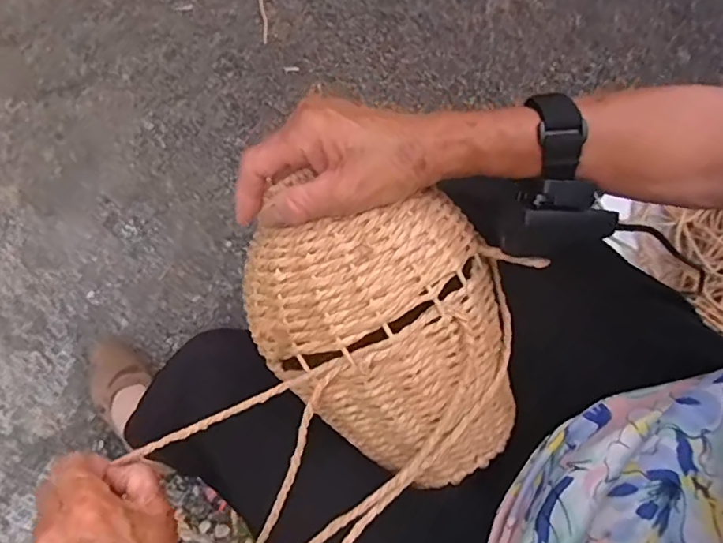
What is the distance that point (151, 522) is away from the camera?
347mm

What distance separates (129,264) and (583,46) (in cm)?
102.5

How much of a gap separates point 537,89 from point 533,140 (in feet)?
2.911

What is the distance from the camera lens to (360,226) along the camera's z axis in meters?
0.340

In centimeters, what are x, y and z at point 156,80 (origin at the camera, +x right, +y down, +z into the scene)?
(-42.0, -39.3, 114.6)

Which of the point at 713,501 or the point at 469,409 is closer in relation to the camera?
the point at 713,501

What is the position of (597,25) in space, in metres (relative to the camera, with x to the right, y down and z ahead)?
(0.517, -0.540, 1.226)

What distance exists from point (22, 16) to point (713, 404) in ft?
4.834

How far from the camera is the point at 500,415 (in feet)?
1.345

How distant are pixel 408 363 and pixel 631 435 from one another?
13.0 cm

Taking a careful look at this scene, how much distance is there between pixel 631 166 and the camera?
1.095 feet

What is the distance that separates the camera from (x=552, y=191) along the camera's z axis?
1.074 feet

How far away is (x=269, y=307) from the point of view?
14.06 inches

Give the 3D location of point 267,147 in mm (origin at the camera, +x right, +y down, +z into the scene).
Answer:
(-54, -72, 324)

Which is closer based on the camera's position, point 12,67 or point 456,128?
point 456,128

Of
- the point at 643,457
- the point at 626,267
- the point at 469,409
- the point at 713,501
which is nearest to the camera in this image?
the point at 713,501

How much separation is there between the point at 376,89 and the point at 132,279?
0.586 m

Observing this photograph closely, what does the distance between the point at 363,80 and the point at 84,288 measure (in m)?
0.654

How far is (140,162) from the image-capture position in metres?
1.065

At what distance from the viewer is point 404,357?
0.343m

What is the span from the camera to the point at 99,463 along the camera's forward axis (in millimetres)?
377

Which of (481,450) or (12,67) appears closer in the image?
(481,450)

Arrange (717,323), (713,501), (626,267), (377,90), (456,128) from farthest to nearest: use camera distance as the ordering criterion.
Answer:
(377,90) → (717,323) → (626,267) → (456,128) → (713,501)
